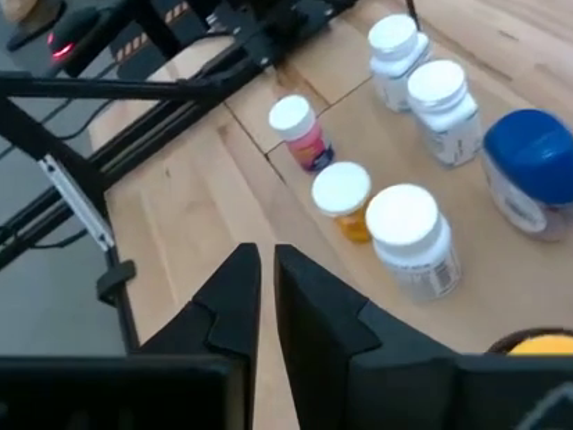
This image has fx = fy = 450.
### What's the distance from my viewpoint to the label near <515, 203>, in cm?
That's 29.7 cm.

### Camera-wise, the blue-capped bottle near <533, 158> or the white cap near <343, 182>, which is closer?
Pretty sure it's the blue-capped bottle.

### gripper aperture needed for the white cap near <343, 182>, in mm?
That'd be about 43 mm.

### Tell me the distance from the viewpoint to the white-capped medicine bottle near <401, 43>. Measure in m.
Around 0.368 m.

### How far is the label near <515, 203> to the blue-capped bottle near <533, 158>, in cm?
Around 4.7 cm.

